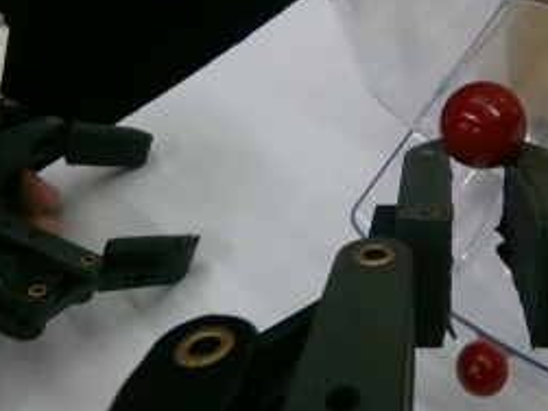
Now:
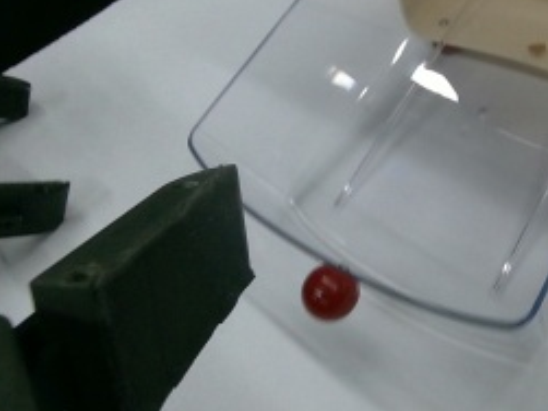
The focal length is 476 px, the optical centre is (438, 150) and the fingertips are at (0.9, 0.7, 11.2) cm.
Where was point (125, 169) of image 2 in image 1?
[243, 223]
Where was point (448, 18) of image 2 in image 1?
out of view
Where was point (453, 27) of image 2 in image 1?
out of view
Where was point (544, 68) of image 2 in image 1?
out of view
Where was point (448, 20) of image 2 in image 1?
out of view
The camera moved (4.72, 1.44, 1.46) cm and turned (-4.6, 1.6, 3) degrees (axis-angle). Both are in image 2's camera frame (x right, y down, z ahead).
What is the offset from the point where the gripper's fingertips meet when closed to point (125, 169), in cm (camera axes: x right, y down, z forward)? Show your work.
In image 1: (243, 223)
Lens distortion: small
With the camera's turn undone = (243, 223) rotated by (4.6, -1.6, -3) degrees = (232, 195)
Disparity in x = 232 - 125 = 107 px
Pixels from centre = 232 - 438 = -206 px
Depth = (focal length * move right - pixels from centre * move ahead) / disparity = (476 * 4.72 - (-206) * 1.46) / 107 = (2246.72 - (-300.76)) / 107 = 2547.48 / 107 = 23.8 cm
Right of the camera ~ -15.8 cm
Down from the camera ~ 1.0 cm
From the fingertips = (right, down, depth) - fingertips = (-15.8, 1.0, 23.8) - (0.9, 0.7, 11.2) = (-16.7, 0.3, 12.6) cm
Between the fingers? no
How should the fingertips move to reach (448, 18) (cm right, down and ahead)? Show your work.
In image 1: out of view, so can't triangulate
Estimated depth ~ 24.4 cm
Right of the camera = (x - centre x) * depth / focal length = (448 - 438) * 24.4 / 476 = 0.5 cm
Down from the camera = (y - centre y) * depth / focal length = (18 - 150) * 24.4 / 476 = -6.8 cm
From the fingertips = (right, down, depth) - fingertips = (0.5, -6.8, 24.4) - (0.9, 0.7, 11.2) = (-0.4, -7.5, 13.2) cm
Between the fingers? no
